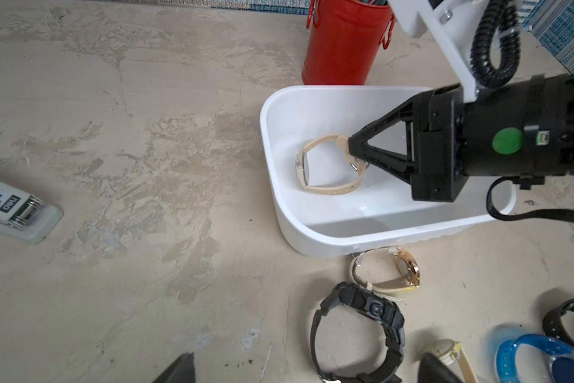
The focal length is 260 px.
Question: For horizontal alignment with the stationary gripper, must the chunky black watch at pixel (370, 305) be moved to the left?
1) No
2) Yes
Answer: 2) Yes

Question: How should the chunky black watch at pixel (370, 305) be displaced, using the camera's left/right, up/down and forward/back directions, so that it sits where the cream watch at pixel (303, 180) is?
1) left 0.050m, then up 0.096m, then forward 0.085m
2) right 0.050m, then up 0.096m, then forward 0.085m
3) right 0.050m, then down 0.096m, then forward 0.085m
4) left 0.050m, then down 0.096m, then forward 0.085m
Answer: 1) left 0.050m, then up 0.096m, then forward 0.085m

